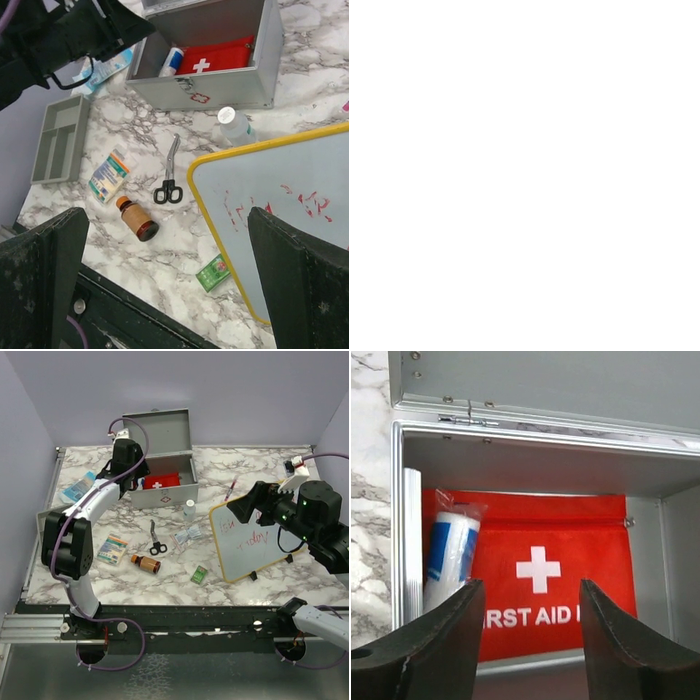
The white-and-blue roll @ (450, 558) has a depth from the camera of 9 in.
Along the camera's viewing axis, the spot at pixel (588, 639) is 5 in out.
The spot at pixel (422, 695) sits 3 in from the camera.
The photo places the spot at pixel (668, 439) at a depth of 9 in.
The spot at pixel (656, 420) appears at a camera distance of 9 in.
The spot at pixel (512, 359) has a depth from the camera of 8 in.
